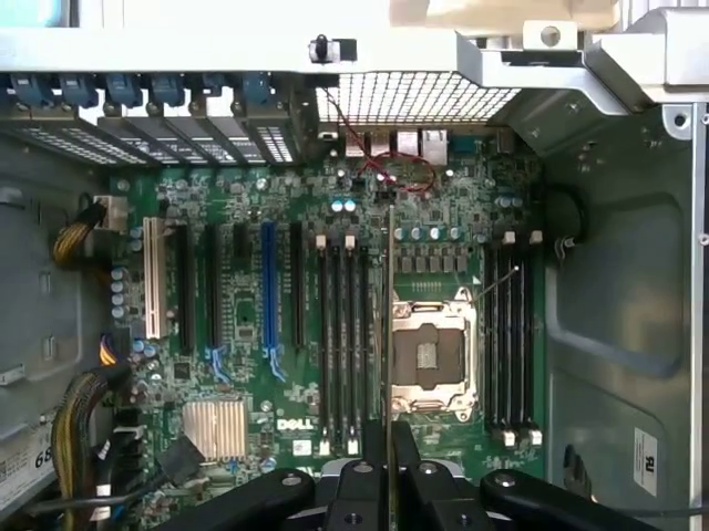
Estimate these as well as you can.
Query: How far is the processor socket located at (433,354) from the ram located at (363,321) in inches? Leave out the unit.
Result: 2.3
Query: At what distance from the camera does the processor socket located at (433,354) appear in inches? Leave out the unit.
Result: 13.1
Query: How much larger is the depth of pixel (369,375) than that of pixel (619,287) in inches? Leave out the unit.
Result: 3.5
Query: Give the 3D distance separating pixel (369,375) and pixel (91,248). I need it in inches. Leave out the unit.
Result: 8.6
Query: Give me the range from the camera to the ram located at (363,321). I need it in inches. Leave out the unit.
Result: 12.9
